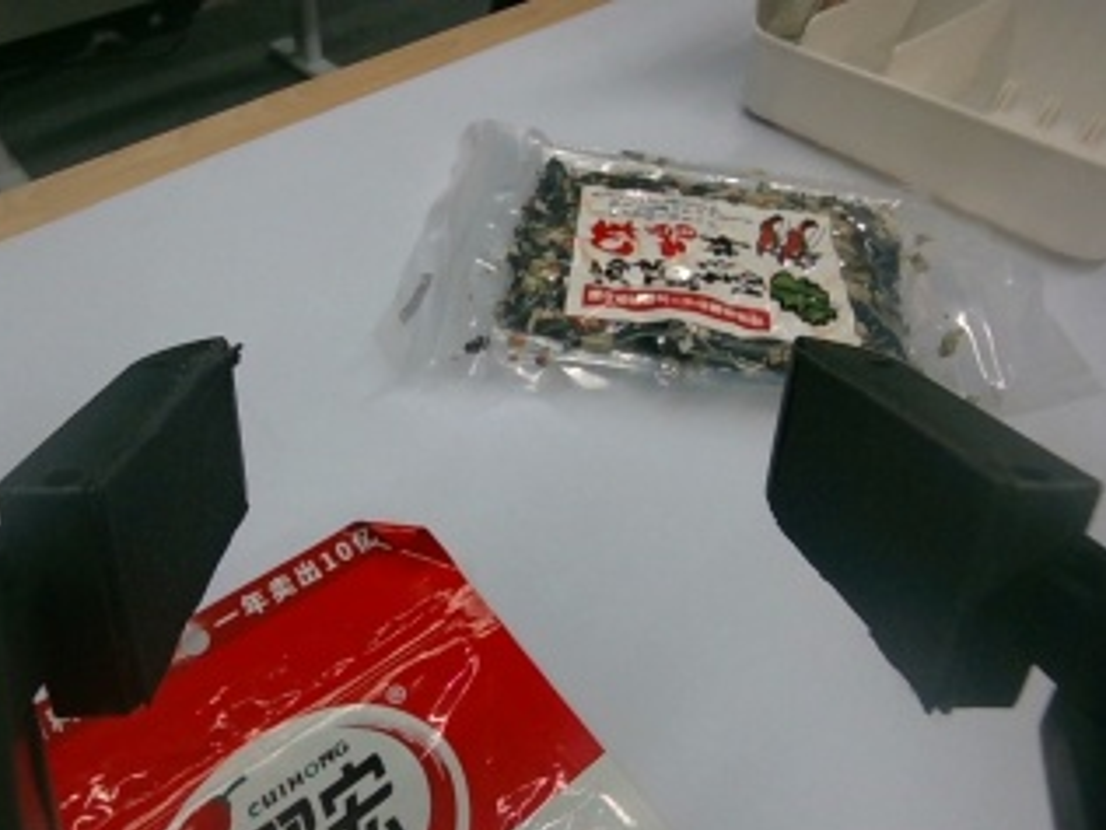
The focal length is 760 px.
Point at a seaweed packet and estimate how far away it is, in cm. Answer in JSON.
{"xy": [603, 267], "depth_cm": 33.5}
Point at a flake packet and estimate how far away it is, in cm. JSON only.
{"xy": [355, 716], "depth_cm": 21.5}
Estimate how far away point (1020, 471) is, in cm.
7.1
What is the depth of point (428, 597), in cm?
23.7
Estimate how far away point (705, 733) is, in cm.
22.1
